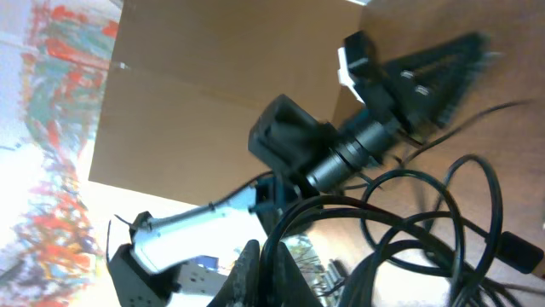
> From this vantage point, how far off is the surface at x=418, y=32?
About 0.571 m.
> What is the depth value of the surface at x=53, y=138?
About 1.965 m.
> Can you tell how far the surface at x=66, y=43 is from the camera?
About 1.880 m.
